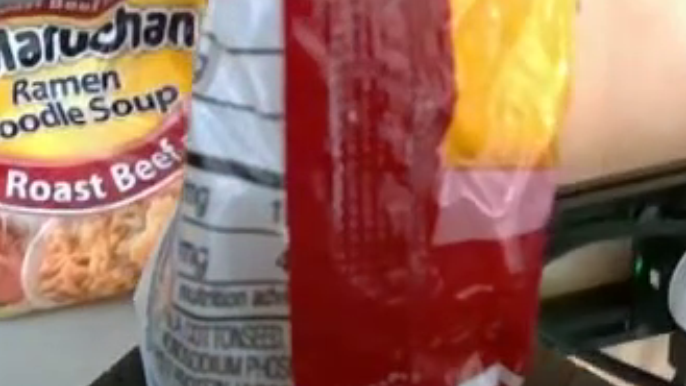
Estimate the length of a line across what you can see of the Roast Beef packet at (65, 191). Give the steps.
True size ≈ 10.4 cm
Edges: (25, 4), (90, 304)
Size in the image = √((90 − 25)² + (304 − 4)²) = 307 px
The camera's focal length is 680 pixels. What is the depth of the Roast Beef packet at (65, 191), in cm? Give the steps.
Distance from the camera = focal length × true size ÷ size in the image = 680 × 10.4 ÷ 307 = 23.0 cm
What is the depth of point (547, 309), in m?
0.290
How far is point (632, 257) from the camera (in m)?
0.282
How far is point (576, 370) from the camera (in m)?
0.074
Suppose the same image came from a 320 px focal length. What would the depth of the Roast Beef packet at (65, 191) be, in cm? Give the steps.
Distance from the camera = focal length × true size ÷ size in the image = 320 × 10.4 ÷ 307 = 10.8 cm
